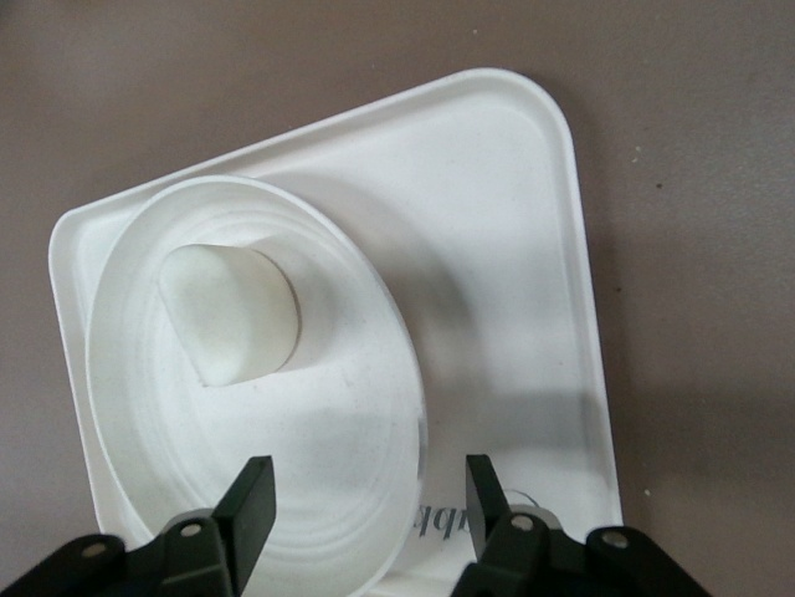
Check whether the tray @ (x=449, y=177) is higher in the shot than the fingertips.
yes
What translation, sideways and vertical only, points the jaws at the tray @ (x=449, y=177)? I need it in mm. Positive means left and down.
-30, -104
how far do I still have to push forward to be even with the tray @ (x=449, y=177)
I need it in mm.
33
